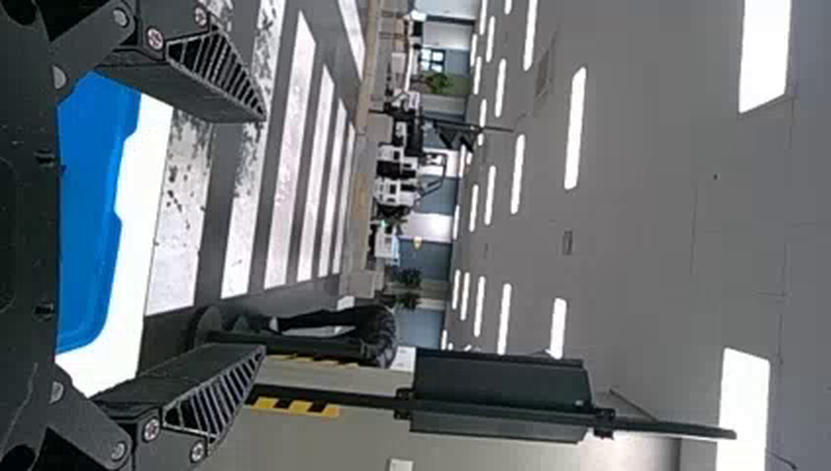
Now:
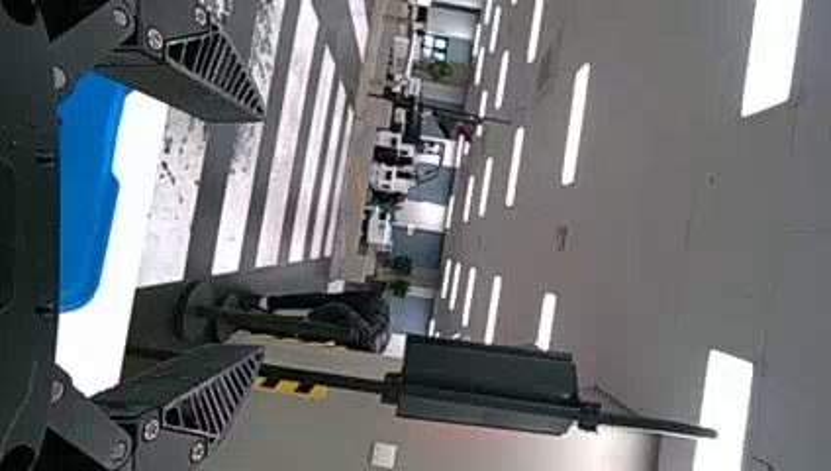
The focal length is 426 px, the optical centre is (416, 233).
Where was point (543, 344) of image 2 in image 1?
[555, 351]
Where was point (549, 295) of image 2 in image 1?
[559, 301]
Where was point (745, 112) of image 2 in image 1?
[743, 108]
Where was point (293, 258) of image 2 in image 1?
[301, 277]
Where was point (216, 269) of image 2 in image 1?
[225, 293]
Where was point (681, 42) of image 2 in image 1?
[674, 42]
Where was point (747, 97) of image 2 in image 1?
[744, 93]
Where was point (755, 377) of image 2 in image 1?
[772, 375]
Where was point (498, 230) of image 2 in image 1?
[505, 238]
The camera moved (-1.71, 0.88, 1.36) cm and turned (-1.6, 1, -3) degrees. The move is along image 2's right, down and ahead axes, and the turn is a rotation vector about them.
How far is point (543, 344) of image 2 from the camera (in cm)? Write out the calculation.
Match in image 1: (555, 351)
Lens distortion: small
With the camera's turn undone = (555, 351) rotated by (1.6, -1, 3) degrees = (540, 345)
Parallax in x = 540 - 543 = -3 px, too small to triangulate
Depth ~ 438.5 cm
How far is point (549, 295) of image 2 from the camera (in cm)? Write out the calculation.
Match in image 1: (559, 301)
Lens distortion: small
With the camera's turn undone = (559, 301) rotated by (1.6, -1, 3) degrees = (547, 296)
Parallax in x = 547 - 549 = -2 px, too small to triangulate
Depth ~ 444.1 cm
